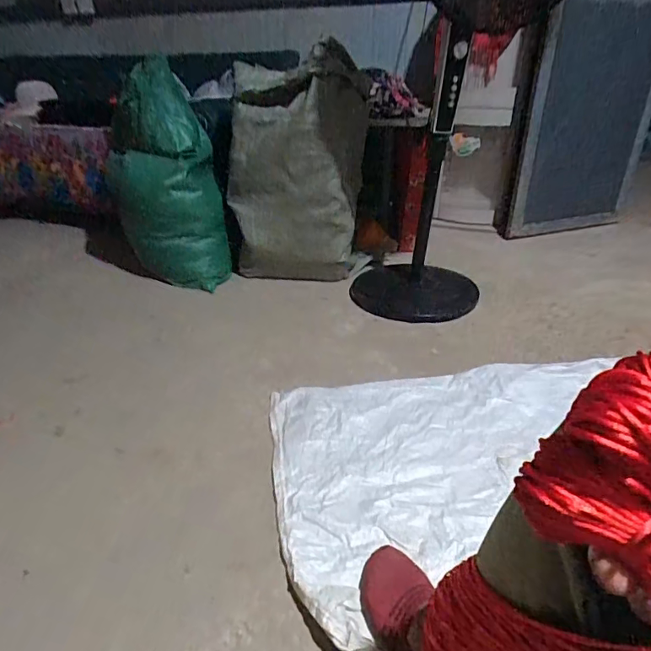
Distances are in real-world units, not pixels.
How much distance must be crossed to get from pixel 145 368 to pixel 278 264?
0.64 m

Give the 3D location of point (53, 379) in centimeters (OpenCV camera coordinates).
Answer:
(-66.1, 13.2, 114.2)

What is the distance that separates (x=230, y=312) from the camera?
56.08 inches

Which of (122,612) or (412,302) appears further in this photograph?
(412,302)

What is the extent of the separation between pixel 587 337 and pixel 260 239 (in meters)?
1.01

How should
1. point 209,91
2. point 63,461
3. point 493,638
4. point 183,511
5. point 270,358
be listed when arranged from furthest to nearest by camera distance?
point 209,91
point 270,358
point 63,461
point 183,511
point 493,638

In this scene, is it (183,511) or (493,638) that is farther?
(183,511)

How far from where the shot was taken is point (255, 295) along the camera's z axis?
155.2 centimetres

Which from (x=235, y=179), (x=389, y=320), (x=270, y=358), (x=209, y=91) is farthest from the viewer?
(x=209, y=91)

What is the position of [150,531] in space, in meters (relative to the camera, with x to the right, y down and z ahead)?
(-0.283, 0.333, 0.758)

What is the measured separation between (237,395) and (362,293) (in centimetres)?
59.5

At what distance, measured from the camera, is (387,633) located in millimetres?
576

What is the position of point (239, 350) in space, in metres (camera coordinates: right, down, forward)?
(-0.226, 0.065, 1.228)

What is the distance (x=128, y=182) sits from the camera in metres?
1.44

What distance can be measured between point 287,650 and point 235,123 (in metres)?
1.39

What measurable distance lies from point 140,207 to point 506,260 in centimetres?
127.1

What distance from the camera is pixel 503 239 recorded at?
6.345ft

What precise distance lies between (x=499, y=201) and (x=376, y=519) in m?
1.63

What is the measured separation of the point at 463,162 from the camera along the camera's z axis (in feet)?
6.17

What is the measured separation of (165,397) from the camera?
1029 millimetres

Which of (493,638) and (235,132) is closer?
(493,638)

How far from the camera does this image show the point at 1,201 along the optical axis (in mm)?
2143

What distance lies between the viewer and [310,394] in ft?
3.38
